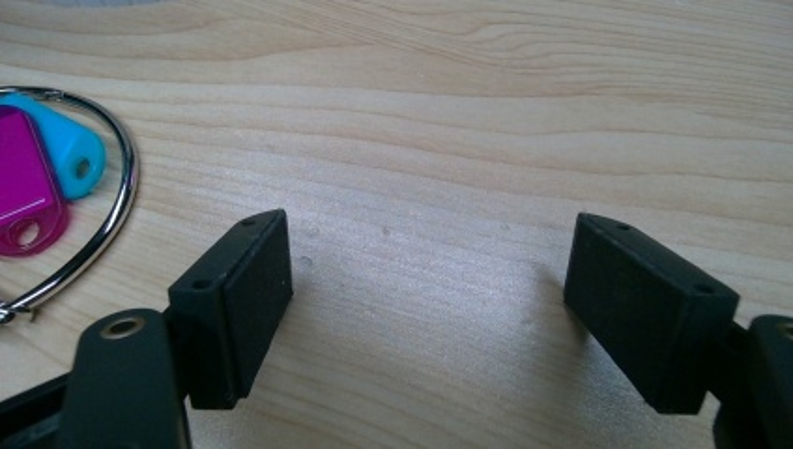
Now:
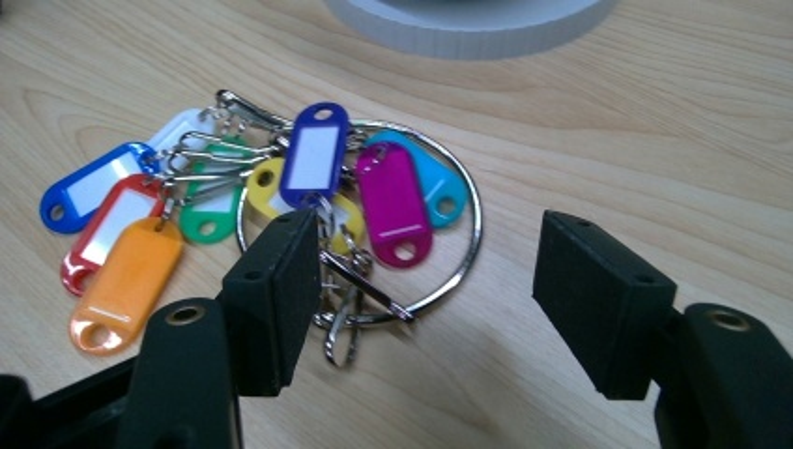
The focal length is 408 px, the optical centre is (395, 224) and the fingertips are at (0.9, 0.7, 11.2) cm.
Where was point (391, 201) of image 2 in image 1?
[7, 177]
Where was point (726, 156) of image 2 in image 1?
[419, 55]
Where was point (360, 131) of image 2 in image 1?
out of view
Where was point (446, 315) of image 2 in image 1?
[76, 297]
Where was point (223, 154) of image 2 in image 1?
out of view
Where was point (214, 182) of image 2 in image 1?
out of view
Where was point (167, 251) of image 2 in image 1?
out of view
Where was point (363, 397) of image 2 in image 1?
out of view
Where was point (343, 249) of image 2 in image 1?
out of view
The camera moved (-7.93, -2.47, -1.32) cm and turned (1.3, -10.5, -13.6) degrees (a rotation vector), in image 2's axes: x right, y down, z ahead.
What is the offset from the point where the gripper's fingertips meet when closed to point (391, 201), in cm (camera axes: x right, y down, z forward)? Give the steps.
Match in image 1: (7, 177)
Lens distortion: small
Without the rotation = (7, 177) rotated by (-1.3, 10.5, 13.6) degrees = (147, 122)
Disparity in x = 147 − 391 = -244 px
Pixels from centre = 147 − 395 = -248 px
Depth = (focal length × move right − pixels from centre × move ahead) ÷ disparity = (408 × (-7.93) − (-248) × (-1.32)) ÷ (-244) = (-3235.44 − 327.36) ÷ (-244) = -3562.8 ÷ (-244) = 14.6 cm
Right of the camera = (x − centre x) × depth ÷ focal length = (391 − 395) × 14.6 ÷ 408 = -0.1 cm
Down from the camera = (y − centre y) × depth ÷ focal length = (201 − 224) × 14.6 ÷ 408 = -0.8 cm
Offset = (right, down, depth) − fingertips = (-0.1, -0.8, 14.6) − (0.9, 0.7, 11.2) = (-1.0, -1.5, 3.4) cm
Between the fingers? no
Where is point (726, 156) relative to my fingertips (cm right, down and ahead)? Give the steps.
Match in image 1: (419, 55)
Lens distortion: small
Without the rotation = (419, 55) rotated by (-1.3, 10.5, 13.6) degrees = (534, 79)
Disparity in x = 534 − 726 = -192 px
Pixels from centre = 534 − 395 = 139 px
Depth = (focal length × move right − pixels from centre × move ahead) ÷ disparity = (408 × (-7.93) − 139 × (-1.32)) ÷ (-192) = (-3235.44 − (-183.48)) ÷ (-192) = -3051.96 ÷ (-192) = 15.9 cm
Right of the camera = (x − centre x) × depth ÷ focal length = (726 − 395) × 15.9 ÷ 408 = 12.9 cm
Down from the camera = (y − centre y) × depth ÷ focal length = (156 − 224) × 15.9 ÷ 408 = -2.6 cm
Offset = (right, down, depth) − fingertips = (12.9, -2.6, 15.9) − (0.9, 0.7, 11.2) = (12.0, -3.3, 4.7) cm
Between the fingers? no
